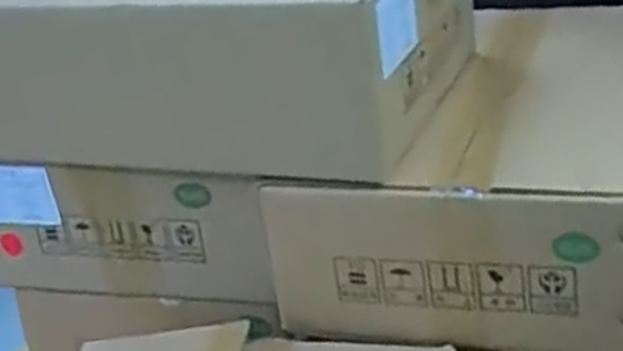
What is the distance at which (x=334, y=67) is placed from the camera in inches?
27.23

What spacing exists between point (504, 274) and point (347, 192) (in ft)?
0.44

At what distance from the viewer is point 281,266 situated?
80.0cm

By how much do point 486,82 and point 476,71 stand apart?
0.02 m

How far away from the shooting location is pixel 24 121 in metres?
0.82

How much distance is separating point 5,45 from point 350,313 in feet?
1.19

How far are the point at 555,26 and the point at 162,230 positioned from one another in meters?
0.47

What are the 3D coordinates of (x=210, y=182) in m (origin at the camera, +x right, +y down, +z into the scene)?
(-0.085, 0.005, 0.808)

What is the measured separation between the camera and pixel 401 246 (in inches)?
28.96

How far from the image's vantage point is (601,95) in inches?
40.08

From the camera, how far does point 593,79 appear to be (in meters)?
1.01

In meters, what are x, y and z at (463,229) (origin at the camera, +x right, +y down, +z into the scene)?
(0.114, 0.040, 0.707)

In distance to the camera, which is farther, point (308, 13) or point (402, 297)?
point (402, 297)

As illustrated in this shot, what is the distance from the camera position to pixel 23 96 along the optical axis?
2.658 ft

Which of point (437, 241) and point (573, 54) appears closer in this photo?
point (437, 241)

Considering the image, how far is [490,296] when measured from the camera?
0.73m

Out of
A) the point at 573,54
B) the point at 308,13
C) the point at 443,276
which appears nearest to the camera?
the point at 308,13

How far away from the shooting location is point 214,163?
2.604 ft

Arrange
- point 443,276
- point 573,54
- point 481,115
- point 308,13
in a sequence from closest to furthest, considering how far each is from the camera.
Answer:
point 308,13
point 443,276
point 481,115
point 573,54

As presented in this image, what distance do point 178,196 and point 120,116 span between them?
8.8 centimetres

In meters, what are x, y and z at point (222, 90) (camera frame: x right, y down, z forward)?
(-0.069, -0.066, 0.732)

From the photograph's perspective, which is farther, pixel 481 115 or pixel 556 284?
pixel 481 115

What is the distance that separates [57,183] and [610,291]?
0.48m
